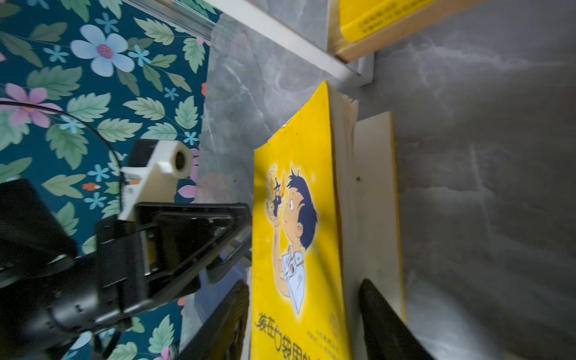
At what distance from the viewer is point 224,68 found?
37.5 cm

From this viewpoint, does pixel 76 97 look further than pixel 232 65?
Yes

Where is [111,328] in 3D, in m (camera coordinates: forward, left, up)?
(0.145, 0.136, -0.104)

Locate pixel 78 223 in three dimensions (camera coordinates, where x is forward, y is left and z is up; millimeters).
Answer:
(392, 433, -91)

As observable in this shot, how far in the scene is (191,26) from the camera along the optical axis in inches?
19.22

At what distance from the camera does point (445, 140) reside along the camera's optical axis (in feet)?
0.340

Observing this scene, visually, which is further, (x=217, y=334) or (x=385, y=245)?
(x=385, y=245)

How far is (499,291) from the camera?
0.084m

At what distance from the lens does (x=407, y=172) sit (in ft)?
0.381

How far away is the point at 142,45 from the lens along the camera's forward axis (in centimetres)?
44.2

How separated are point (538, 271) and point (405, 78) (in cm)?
10.4

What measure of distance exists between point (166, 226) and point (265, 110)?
0.502 feet

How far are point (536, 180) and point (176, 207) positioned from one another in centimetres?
20.2

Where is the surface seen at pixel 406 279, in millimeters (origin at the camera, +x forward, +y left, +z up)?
(112, -57, -55)

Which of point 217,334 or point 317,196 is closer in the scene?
point 217,334

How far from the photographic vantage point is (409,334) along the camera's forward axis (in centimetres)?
6.2

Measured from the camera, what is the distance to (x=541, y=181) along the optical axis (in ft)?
0.257

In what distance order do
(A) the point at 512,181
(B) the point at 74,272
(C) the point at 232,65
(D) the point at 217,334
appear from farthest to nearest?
(C) the point at 232,65
(B) the point at 74,272
(A) the point at 512,181
(D) the point at 217,334

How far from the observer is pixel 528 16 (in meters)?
0.085

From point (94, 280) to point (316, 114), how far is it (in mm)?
197

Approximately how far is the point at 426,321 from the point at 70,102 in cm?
60.1

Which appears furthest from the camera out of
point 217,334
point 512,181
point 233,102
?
point 233,102

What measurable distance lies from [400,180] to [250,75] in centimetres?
25.0
